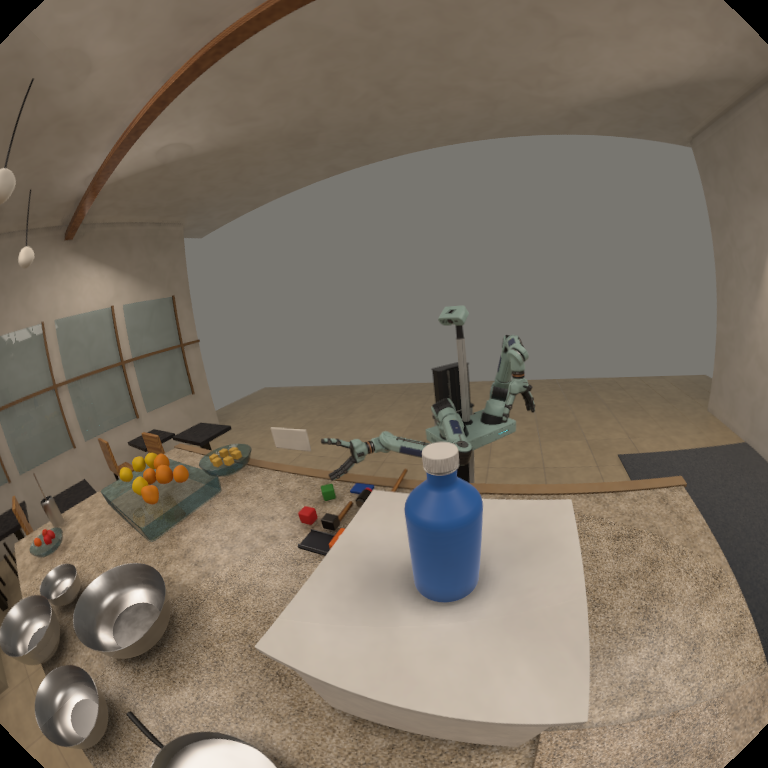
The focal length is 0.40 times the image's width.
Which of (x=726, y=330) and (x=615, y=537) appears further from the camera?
(x=726, y=330)

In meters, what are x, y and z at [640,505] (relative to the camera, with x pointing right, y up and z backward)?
(1.032, -0.489, -0.872)

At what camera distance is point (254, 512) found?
4.249ft

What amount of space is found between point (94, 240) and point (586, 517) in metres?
6.06

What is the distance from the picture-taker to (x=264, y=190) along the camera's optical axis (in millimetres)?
4093

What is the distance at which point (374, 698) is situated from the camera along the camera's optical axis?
0.814 feet

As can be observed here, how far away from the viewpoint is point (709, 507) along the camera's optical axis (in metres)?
1.43

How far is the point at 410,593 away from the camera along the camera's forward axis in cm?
42.7

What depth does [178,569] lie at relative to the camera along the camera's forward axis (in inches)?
35.33

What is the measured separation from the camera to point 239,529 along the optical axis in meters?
1.17

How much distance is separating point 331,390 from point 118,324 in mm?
4641

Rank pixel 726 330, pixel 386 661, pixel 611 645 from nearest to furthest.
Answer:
pixel 386 661 < pixel 611 645 < pixel 726 330

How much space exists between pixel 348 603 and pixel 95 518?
1893 mm

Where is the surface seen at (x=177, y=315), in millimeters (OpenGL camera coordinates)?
(-3565, 1183, -4422)

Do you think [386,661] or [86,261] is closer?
[386,661]

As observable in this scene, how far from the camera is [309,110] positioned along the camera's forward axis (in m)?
2.23

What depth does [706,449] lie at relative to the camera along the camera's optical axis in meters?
2.09

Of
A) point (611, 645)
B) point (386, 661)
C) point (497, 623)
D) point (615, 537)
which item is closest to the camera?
point (386, 661)

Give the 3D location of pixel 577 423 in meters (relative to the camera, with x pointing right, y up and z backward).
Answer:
(2.582, -0.527, -3.545)

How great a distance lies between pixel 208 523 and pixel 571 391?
17.585 ft

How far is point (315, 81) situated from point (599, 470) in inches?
181.00

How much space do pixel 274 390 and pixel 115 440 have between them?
15.047 feet

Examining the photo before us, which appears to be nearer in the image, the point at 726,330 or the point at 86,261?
the point at 726,330
